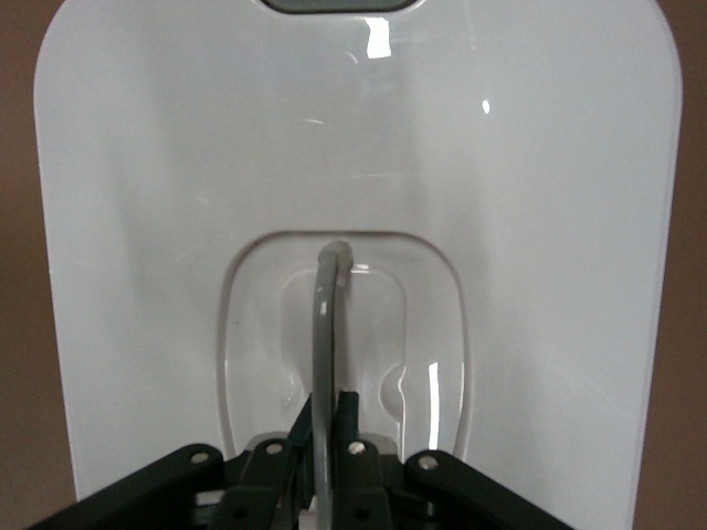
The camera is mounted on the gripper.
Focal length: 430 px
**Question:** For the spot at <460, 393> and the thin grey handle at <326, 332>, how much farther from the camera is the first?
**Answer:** Around 17.0 cm.

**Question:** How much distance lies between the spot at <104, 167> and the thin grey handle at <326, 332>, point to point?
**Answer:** Around 28.1 cm.

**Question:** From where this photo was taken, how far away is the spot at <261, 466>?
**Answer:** Around 10.9 cm.

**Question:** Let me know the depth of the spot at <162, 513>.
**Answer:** Around 9.9 cm.

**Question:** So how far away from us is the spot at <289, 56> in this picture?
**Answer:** Around 33.3 cm.

